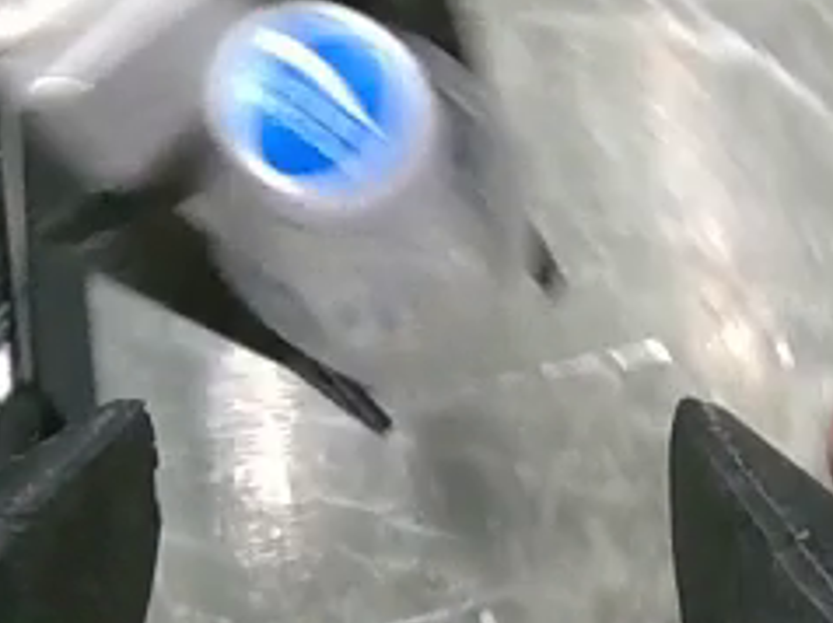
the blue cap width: 3.2 cm
